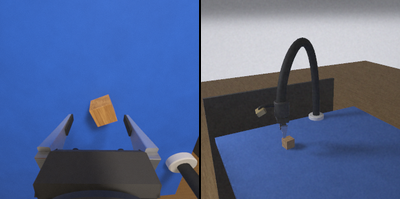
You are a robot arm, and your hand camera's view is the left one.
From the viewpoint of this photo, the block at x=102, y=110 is 0.173 metres away.
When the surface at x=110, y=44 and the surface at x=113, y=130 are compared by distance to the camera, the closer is the surface at x=110, y=44.
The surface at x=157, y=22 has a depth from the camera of 0.147 metres.
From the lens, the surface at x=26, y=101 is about 0.210 metres away.
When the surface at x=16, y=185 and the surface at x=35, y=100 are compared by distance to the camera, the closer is the surface at x=35, y=100.
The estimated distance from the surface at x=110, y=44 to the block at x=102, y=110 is 0.120 metres.
